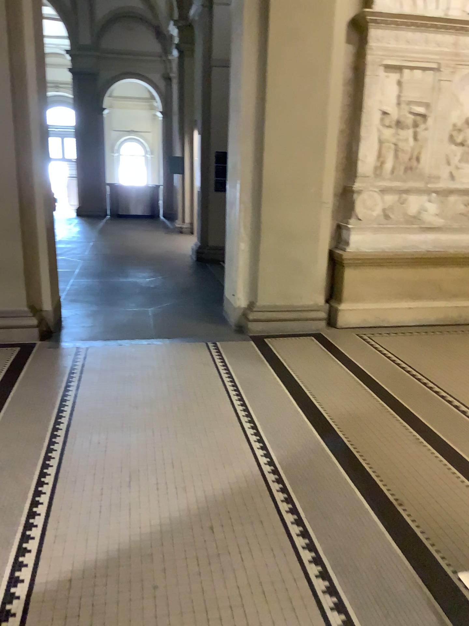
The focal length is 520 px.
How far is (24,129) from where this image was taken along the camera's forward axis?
14.0ft

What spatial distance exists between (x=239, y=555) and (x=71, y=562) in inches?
26.4

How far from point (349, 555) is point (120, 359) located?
8.38 ft

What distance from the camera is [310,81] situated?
14.7 ft

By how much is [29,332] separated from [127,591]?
318 cm

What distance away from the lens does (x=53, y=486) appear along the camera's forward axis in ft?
8.28

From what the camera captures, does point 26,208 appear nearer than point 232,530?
No

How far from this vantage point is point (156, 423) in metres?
3.18

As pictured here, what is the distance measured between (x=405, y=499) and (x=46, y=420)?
82.1 inches

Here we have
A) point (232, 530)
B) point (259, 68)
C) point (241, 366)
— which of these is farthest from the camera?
point (259, 68)

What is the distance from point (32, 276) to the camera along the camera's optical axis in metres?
4.51

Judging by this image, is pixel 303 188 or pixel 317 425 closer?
pixel 317 425

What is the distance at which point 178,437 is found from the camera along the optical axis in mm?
3020

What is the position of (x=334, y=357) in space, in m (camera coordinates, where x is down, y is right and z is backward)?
(0.43, 0.86, -4.42)

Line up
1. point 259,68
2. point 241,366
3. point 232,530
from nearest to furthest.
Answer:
point 232,530 < point 241,366 < point 259,68

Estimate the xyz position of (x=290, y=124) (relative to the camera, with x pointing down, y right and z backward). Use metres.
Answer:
(-1.60, 0.51, -4.59)

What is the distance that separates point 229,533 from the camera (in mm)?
2238

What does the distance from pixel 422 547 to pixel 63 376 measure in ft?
8.77

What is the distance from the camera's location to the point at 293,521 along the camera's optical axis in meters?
2.31

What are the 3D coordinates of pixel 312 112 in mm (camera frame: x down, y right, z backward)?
(-1699, 695, -4559)

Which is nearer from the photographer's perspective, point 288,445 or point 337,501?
point 337,501

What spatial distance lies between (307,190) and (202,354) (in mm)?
1784

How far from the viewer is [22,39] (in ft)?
13.4
